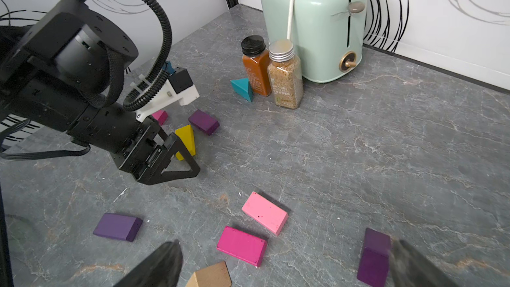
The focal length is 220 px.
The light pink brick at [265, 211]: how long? 0.063 m
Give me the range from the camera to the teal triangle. 0.441 m
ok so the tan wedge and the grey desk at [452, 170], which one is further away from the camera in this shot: the grey desk
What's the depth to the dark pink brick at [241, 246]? 0.281 m
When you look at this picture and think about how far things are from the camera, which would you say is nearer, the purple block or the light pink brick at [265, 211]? the purple block
